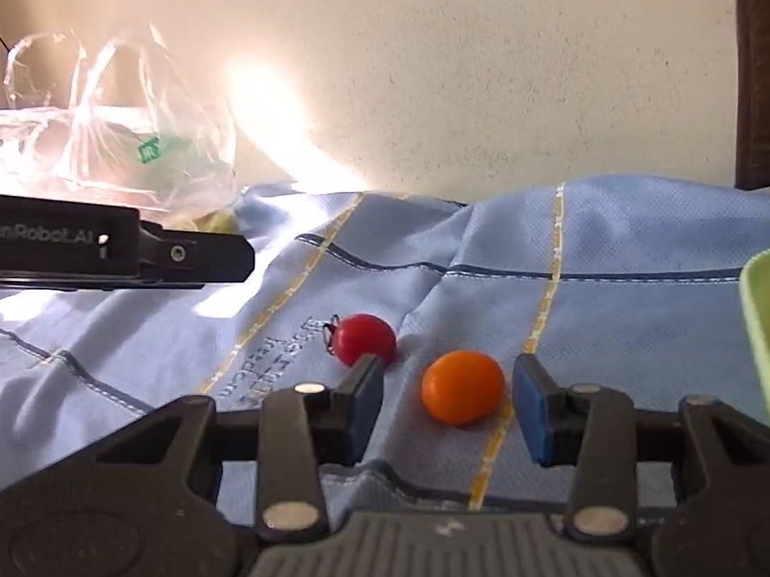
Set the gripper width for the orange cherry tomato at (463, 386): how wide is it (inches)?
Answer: approx. 1.3 inches
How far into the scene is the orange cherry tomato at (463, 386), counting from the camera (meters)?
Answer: approx. 0.189 meters
